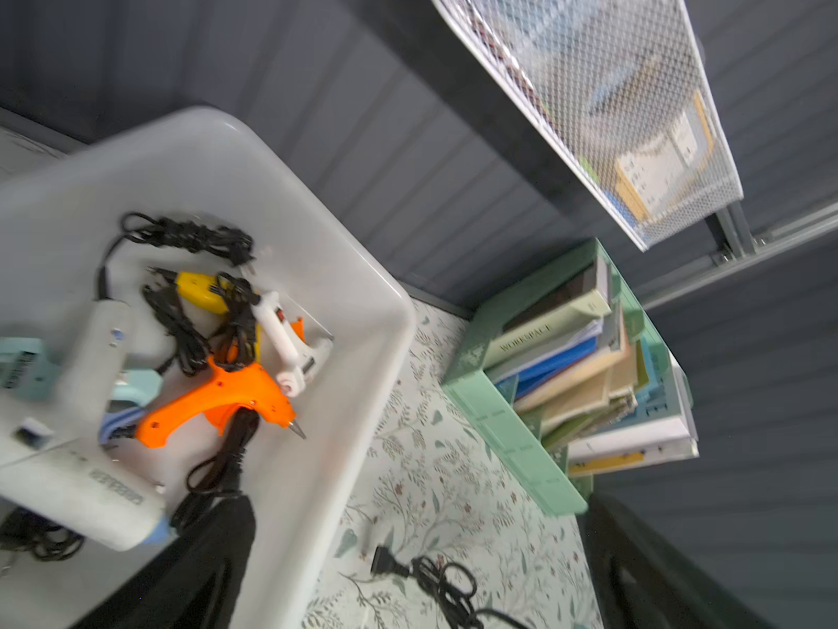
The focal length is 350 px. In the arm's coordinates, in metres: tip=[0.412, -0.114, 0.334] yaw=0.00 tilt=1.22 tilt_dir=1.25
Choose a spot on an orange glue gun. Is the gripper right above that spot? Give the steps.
Orange glue gun: at (245, 387)
Going straight down, the gripper lands at: (163, 563)
Gap right in the picture ~ 0.014 m
Gap up in the picture ~ 0.136 m
Picture right, in the arm's axes = (cos(yaw), sin(yaw)) = (cos(0.00), sin(0.00)) = (1.000, 0.000)
Picture up, in the arm's axes = (-sin(yaw), cos(yaw)) = (0.000, 1.000)
Move = gap right * picture right + gap up * picture up = 0.014 * (1.000, 0.000) + 0.136 * (0.000, 1.000) = (0.014, 0.136) m
Target = tip + move = (0.412, -0.114) + (0.014, 0.136) = (0.426, 0.022) m
Length of the move = sqrt(0.014**2 + 0.136**2) = 0.137 m
Lined up (within 0.02 m)? 0.137 >= 0.02, so no
